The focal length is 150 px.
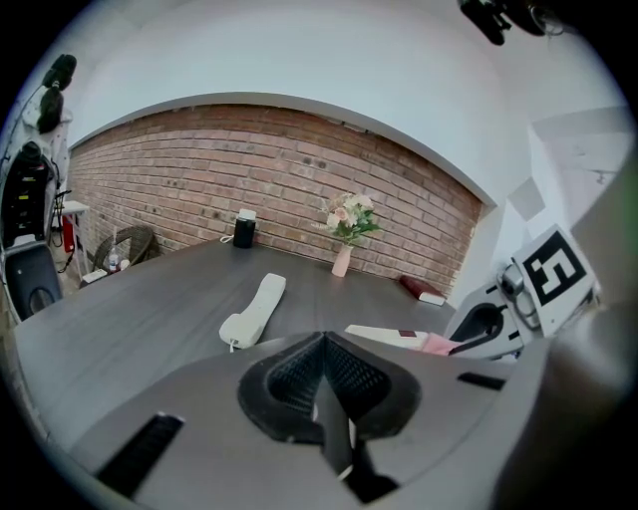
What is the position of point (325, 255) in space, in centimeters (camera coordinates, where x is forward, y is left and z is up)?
(74.4, -1.9, 0.4)

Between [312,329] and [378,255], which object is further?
[378,255]

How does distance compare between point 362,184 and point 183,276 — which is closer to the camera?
point 183,276

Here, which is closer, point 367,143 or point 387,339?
point 387,339

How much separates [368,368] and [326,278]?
48.3 cm

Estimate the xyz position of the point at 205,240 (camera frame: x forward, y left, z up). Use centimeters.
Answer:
(69.0, 62.7, 8.6)

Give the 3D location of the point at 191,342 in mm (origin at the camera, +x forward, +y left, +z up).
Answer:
(155, 184, -122)

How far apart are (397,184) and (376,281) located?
1.636 ft

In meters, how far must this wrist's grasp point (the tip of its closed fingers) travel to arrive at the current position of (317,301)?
0.28

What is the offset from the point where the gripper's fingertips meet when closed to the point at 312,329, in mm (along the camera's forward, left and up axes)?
(161, 26, -87)

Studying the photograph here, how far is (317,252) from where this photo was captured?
2.424 ft

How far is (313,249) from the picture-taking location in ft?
2.41

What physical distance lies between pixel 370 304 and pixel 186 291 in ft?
1.57

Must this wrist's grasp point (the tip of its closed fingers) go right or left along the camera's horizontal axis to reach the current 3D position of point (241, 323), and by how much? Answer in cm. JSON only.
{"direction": "left", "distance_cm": 11.6}

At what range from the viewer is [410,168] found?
650 mm

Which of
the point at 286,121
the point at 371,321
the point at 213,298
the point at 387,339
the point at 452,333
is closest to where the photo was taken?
the point at 452,333

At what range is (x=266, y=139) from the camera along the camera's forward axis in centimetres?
58.8

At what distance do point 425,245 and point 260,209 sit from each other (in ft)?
2.96

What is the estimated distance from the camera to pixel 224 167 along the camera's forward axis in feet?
1.99

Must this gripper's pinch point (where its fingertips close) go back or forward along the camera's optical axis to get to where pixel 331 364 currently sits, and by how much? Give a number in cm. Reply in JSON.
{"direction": "back", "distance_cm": 1.9}

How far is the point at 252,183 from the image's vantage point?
0.64 m

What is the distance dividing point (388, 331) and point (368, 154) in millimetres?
753

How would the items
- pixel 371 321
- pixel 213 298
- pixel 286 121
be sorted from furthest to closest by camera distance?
pixel 286 121 > pixel 371 321 > pixel 213 298

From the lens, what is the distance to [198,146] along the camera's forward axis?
0.56 metres

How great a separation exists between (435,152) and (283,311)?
34.68 inches

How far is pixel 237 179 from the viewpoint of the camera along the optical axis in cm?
62.8

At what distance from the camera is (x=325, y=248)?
735 mm
